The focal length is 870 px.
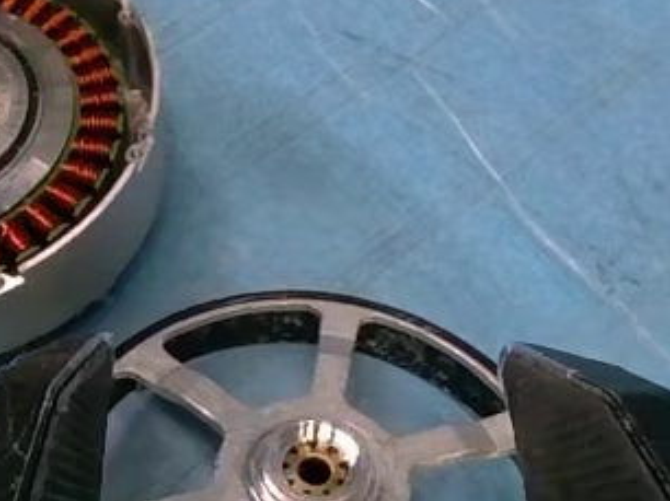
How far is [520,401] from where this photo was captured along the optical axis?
104 mm

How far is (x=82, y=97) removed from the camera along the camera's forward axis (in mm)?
165

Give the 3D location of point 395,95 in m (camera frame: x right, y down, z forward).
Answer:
(0.014, -0.036, 0.208)

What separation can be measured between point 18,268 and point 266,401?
54mm

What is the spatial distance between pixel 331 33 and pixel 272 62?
0.057ft

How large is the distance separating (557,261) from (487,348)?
0.027m

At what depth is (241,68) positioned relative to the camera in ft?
0.678

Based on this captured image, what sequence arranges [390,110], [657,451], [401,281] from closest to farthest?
1. [657,451]
2. [401,281]
3. [390,110]

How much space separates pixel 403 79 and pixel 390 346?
7.2cm

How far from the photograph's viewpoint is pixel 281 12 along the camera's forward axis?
217 millimetres

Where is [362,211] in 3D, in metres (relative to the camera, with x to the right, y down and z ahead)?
(0.005, -0.008, 0.190)

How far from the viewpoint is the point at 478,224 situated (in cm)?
19.2

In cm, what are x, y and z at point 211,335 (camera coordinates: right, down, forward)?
(-2.4, 1.7, 16.6)

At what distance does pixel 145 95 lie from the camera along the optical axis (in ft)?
0.545

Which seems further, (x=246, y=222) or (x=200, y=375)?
(x=246, y=222)

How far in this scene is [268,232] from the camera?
0.606ft

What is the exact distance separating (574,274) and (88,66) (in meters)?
0.109

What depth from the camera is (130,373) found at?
0.518ft

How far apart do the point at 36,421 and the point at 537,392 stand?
55 mm

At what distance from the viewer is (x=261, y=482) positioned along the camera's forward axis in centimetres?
14.6

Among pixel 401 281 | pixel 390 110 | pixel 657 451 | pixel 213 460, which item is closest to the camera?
pixel 657 451

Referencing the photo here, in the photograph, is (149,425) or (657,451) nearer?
(657,451)
